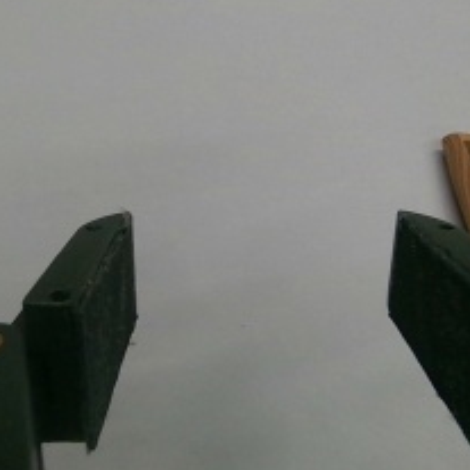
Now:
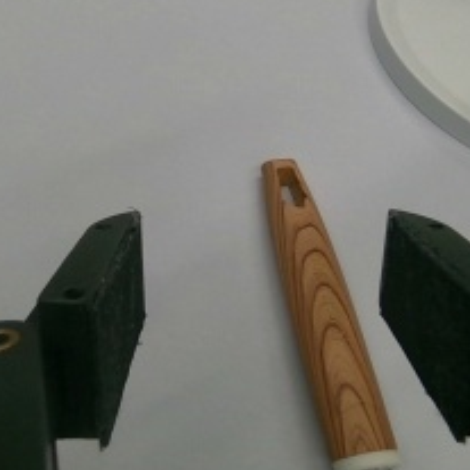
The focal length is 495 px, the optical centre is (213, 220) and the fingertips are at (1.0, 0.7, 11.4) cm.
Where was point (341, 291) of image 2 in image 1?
out of view
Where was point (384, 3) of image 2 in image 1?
out of view
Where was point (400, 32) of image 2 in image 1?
out of view
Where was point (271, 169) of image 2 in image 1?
[456, 141]
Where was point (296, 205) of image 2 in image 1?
out of view
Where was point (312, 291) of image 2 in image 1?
out of view
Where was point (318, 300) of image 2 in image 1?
out of view
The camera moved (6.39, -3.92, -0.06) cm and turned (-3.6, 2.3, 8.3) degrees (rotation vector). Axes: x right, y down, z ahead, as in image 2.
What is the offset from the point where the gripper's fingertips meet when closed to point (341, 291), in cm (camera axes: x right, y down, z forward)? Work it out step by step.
In image 1: out of view, so can't triangulate
Depth ~ 17.6 cm
Right of the camera = (x - centre x) * depth / focal length = (341 - 213) * 17.6 / 495 = 4.6 cm
Down from the camera = (y - centre y) * depth / focal length = (291 - 220) * 17.6 / 495 = 2.5 cm
Offset = (right, down, depth) - fingertips = (4.6, 2.5, 17.6) - (1.0, 0.7, 11.4) = (3.6, 1.8, 6.2) cm
Would the fingertips close on that exact spot? no
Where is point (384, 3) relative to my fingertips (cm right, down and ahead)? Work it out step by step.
In image 1: out of view, so can't triangulate
Depth ~ 28.0 cm
Right of the camera ~ 9.8 cm
Down from the camera ~ -12.4 cm
Offset = (right, down, depth) - fingertips = (9.8, -12.4, 28.0) - (1.0, 0.7, 11.4) = (8.8, -13.1, 16.6) cm
Would the fingertips close on that exact spot? no
